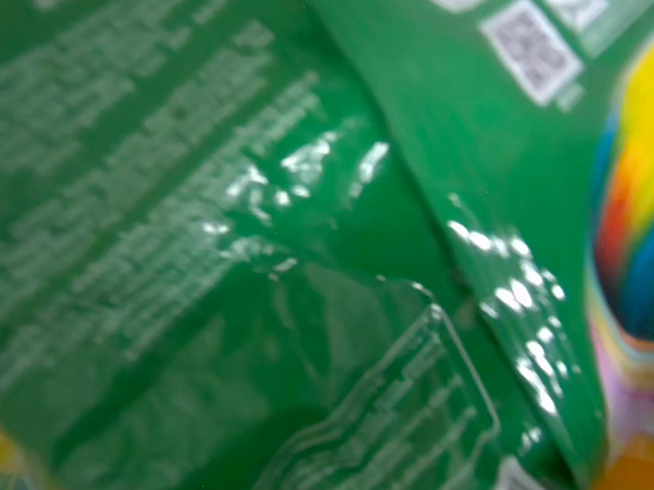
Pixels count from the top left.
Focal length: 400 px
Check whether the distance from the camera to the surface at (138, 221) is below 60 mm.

Yep.

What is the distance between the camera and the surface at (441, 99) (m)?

The distance between the lens and the surface at (441, 99) is 0.050 m.

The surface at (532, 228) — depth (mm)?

The depth of the surface at (532, 228) is 53 mm.

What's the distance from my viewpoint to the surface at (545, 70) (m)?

The depth of the surface at (545, 70) is 0.050 m.

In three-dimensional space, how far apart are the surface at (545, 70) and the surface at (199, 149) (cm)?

The actual distance between the surface at (545, 70) and the surface at (199, 149) is close to 4.4 cm.

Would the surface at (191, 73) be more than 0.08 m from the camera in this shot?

Nope.

